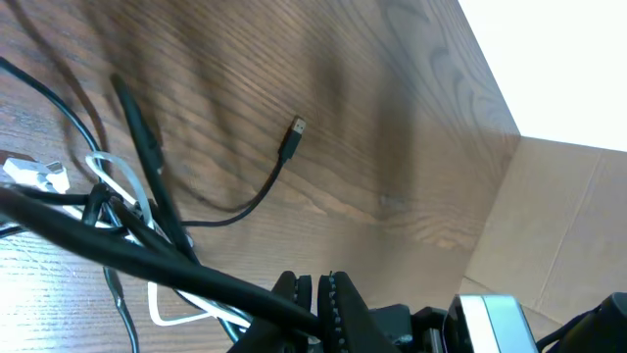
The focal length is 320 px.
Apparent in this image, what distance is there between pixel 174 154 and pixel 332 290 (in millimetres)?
205

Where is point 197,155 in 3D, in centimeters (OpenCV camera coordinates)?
(-9.6, -1.7, 25.7)

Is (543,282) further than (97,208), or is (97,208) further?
(543,282)

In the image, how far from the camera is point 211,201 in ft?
0.910

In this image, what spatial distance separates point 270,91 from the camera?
287 mm

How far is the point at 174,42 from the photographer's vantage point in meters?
0.223

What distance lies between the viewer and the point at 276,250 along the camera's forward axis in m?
0.349

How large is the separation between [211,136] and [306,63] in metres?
0.116

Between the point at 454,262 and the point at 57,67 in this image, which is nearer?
the point at 57,67

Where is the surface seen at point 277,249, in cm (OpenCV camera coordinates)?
(-4.2, 8.0, 35.0)

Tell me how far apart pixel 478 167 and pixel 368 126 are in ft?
1.404

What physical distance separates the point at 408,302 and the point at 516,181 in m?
0.458

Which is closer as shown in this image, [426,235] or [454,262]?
[426,235]

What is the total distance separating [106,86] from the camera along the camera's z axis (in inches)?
7.97

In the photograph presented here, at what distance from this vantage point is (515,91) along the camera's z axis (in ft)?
2.135

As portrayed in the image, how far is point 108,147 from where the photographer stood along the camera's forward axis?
0.213 m

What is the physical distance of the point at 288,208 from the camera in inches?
13.53
